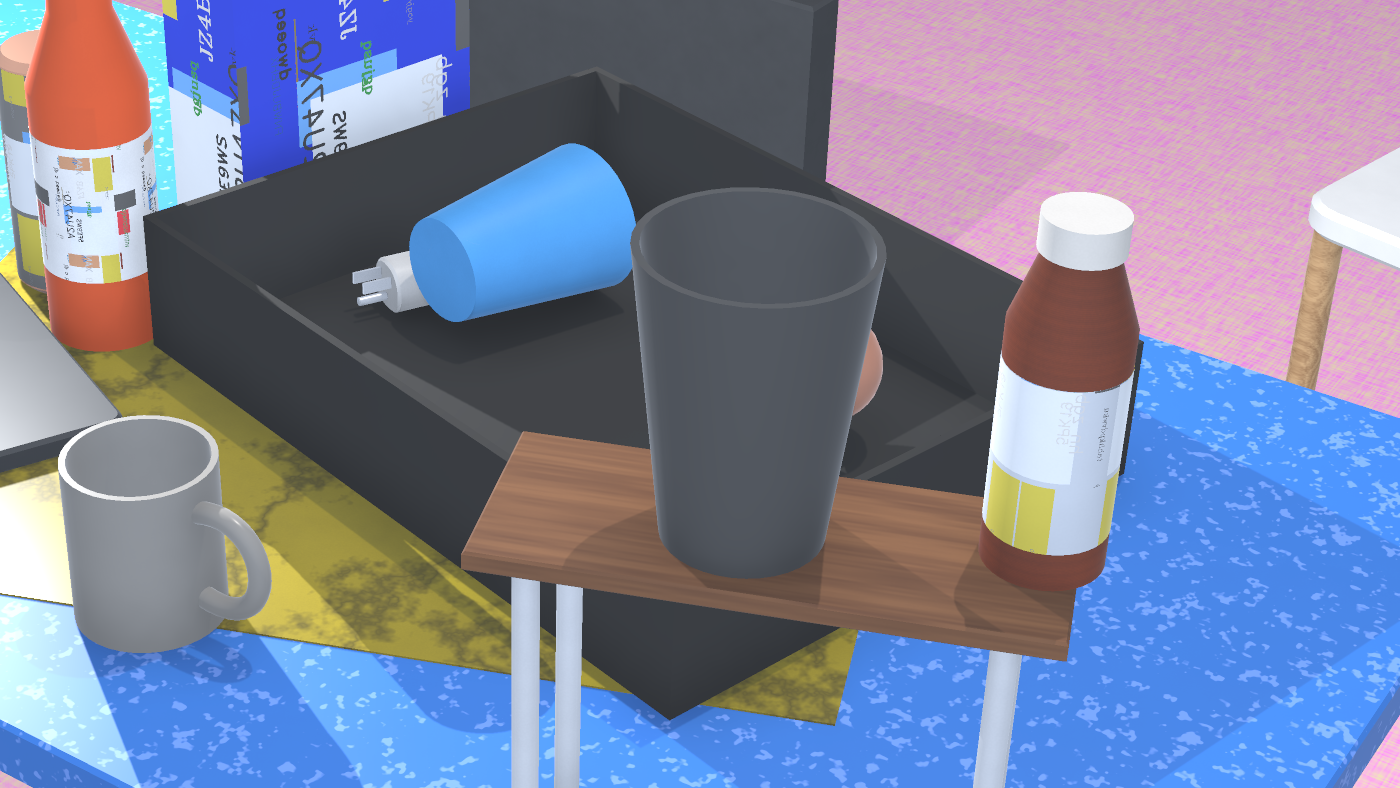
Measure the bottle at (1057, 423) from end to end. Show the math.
Actual size ≈ 13.9 cm
Edge pixels: (1034, 589), (1091, 193)
Size in pixels = √((1091 - 1034)² + (589 - 193)²) = 400 px
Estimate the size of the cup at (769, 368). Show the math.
Actual size ≈ 13.2 cm
Edge pixels: (752, 187), (789, 571)
Size in pixels = √((789 - 752)² + (571 - 187)²) = 386 px
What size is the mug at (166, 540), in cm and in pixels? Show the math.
Actual size ≈ 10.2 cm
Edge pixels: (152, 415), (178, 647)
Size in pixels = √((178 - 152)² + (647 - 415)²) = 233 px
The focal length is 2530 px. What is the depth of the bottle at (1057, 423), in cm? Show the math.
Distance = focal length × actual size / size in pixels = 2530 × 13.9 / 400 = 87.9 cm
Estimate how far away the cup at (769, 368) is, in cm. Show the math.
Distance = focal length × actual size / size in pixels = 2530 × 13.2 / 386 = 86.5 cm
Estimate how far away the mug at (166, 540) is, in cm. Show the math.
Distance = focal length × actual size / size in pixels = 2530 × 10.2 / 233 = 110.8 cm
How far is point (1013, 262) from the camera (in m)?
3.12
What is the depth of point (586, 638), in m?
1.09
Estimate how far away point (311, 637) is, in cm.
110.2
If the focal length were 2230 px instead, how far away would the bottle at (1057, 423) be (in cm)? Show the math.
Distance = focal length × actual size / size in pixels = 2230 × 13.9 / 400 = 77.5 cm
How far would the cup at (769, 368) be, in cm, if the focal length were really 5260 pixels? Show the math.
Distance = focal length × actual size / size in pixels = 5260 × 13.2 / 386 = 179.9 cm
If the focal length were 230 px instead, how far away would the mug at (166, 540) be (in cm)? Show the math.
Distance = focal length × actual size / size in pixels = 230 × 10.2 / 233 = 10.1 cm
